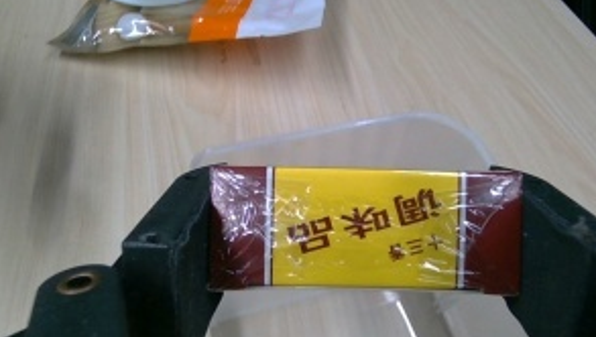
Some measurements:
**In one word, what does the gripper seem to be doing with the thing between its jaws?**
Holding

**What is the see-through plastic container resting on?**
A wooden-looking tabletop

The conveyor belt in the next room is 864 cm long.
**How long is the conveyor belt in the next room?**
864 cm

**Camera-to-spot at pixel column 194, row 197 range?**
7.8 cm

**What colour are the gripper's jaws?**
The gripper's jaws are black.

